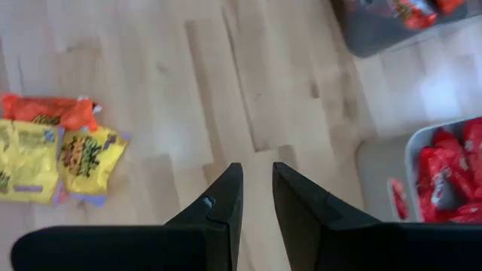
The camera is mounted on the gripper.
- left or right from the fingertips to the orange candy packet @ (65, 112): Left.
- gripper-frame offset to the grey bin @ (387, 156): 0.124m right; 0.042m down; 0.105m forward.
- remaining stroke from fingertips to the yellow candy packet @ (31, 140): 0.111m.
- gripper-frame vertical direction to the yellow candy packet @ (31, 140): Down.
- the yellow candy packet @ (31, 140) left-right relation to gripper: Left.
